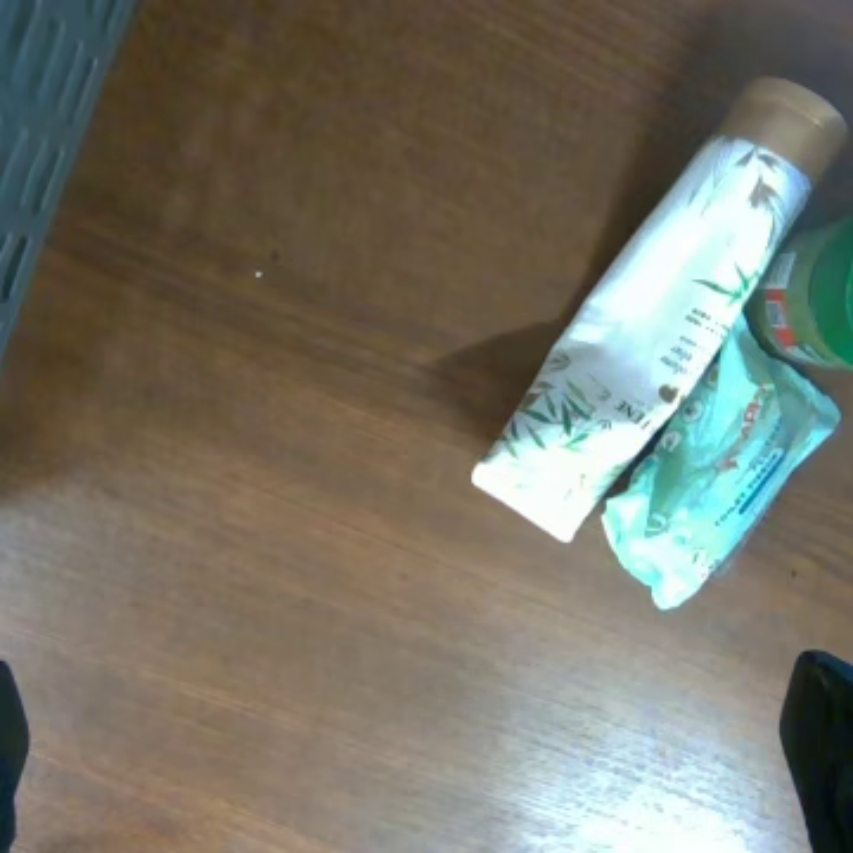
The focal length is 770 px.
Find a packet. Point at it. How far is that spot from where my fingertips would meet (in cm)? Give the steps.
Where the fingertips would meet: pixel (401, 700), depth ≈ 9.5 cm
Packet: pixel (757, 418), depth ≈ 32.4 cm
Ahead = object depth - fingertip depth = 32.4 - 9.5 = 22.9 cm
Right of the fingertips ≈ 14.8 cm
Down from the fingertips ≈ -3.8 cm
Straight-line distance = √(ahead² + right² + down²) = √(22.9² + 14.8² + (-3.8)²) = 27.5 cm
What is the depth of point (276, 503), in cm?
36.9
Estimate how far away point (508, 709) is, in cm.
38.9
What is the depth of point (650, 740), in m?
0.394
